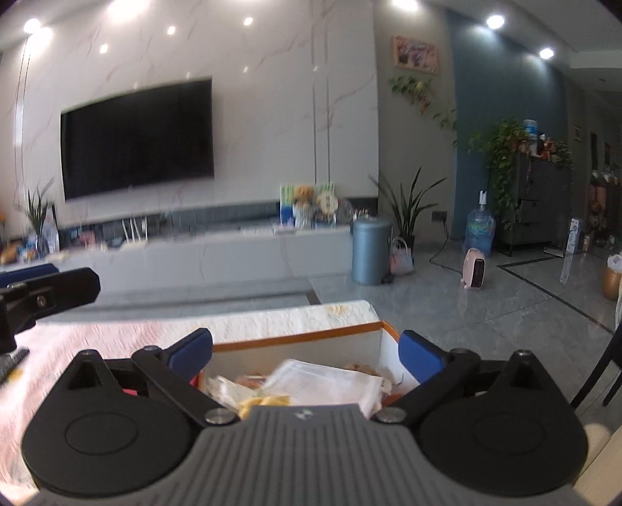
Compute the depth of the point at x=249, y=149 in camera coordinates. (in metres) Roughly is fine. Digits only.
1.8
I'd like the distance from the camera to the blue bin seen at x=371, y=251. (in metres) Roughly is fine. Digits only.
1.7
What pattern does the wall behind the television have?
It has a marble-like pattern of thin veins on a white surface.
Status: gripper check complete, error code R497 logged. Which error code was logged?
The error code logged was R497.
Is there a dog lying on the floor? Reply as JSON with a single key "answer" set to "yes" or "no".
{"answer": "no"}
the point at x=486, y=306 vs the point at x=281, y=376, which is further away
point at x=486, y=306
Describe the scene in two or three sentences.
This is a living room with a gray tiled floor, a large television on the wall and several green plants. In the foreground, a black and gray gripper with blue pads is in front of an open box holding assorted items. A long, low ledge beneath the screen holds various small objects.
